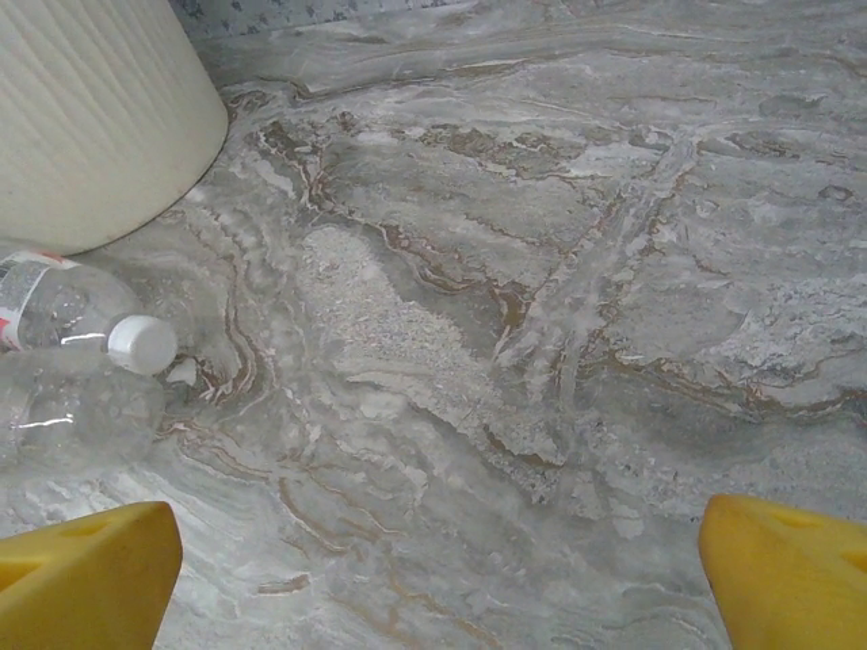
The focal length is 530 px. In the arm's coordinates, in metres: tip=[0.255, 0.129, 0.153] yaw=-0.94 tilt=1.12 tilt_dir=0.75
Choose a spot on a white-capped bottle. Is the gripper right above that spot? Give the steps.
White-capped bottle: pixel (61, 318)
Where the gripper would land: (534, 632)
Offset right in the image: about -0.237 m
Offset up in the image: about 0.158 m
Image right, in the arm's axes = (cos(yaw), sin(yaw)) = (cos(-0.94), sin(-0.94)) = (0.590, -0.808)
Image up, in the arm's axes = (-sin(yaw), cos(yaw)) = (0.808, 0.590)
Move = offset right * image right + offset up * image up = -0.237 * (0.590, -0.808) + 0.158 * (0.808, 0.590) = (-0.012, 0.285) m
Goal = tip + move = (0.255, 0.129) + (-0.012, 0.285) = (0.243, 0.414) m
Distance to move = sqrt((-0.012)^2 + 0.285^2) = 0.285 m
Lined up (within 0.02 m)? 0.285 >= 0.02, so no
